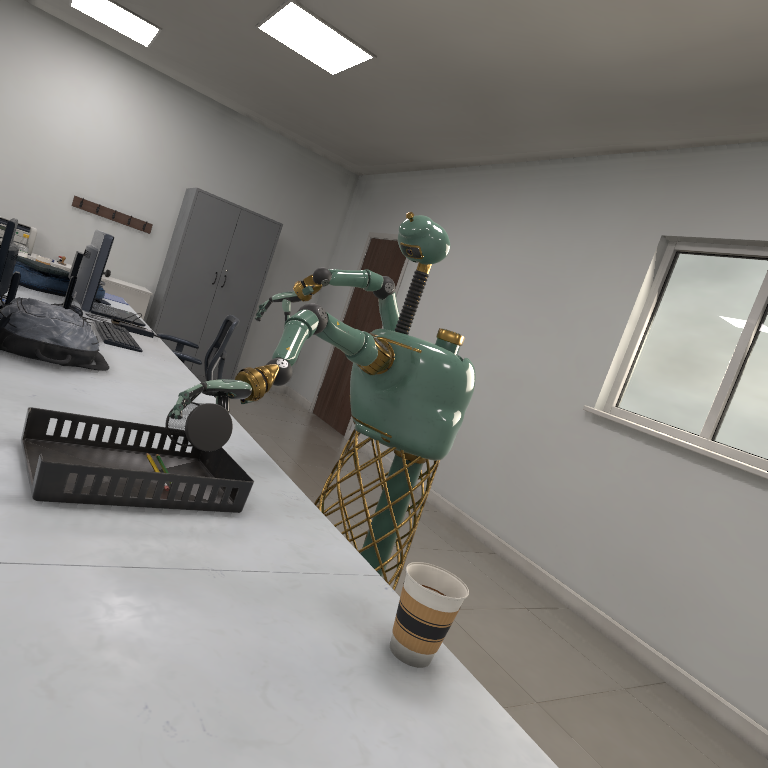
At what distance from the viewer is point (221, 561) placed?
0.840 metres

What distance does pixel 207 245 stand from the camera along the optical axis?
542.7 centimetres

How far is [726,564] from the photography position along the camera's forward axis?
102.66 inches

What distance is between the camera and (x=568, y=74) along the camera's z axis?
291.3 cm

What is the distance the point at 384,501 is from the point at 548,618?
1839 millimetres

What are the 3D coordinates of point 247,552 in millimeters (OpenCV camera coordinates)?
(-218, 269, 896)

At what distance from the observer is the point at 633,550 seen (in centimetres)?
297.1

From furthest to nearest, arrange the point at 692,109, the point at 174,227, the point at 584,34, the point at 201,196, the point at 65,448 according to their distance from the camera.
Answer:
1. the point at 174,227
2. the point at 201,196
3. the point at 692,109
4. the point at 584,34
5. the point at 65,448

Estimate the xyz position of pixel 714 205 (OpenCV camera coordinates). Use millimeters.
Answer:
(1786, -964, 3033)

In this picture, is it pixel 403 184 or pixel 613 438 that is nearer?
pixel 613 438

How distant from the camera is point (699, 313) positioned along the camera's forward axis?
4.756 meters

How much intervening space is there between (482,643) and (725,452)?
5.040ft

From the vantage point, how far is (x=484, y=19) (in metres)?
2.694

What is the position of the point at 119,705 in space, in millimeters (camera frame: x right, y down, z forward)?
(-245, 298, 521)

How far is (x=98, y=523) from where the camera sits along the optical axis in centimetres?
82.6

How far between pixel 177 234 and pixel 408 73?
116.14 inches

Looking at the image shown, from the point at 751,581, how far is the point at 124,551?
2731 mm

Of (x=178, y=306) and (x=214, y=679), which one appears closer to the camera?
(x=214, y=679)

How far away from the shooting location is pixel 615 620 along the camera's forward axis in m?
2.965

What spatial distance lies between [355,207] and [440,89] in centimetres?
290.2

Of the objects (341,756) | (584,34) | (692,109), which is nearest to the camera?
(341,756)

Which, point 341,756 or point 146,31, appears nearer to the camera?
point 341,756

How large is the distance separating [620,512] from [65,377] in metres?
2.757
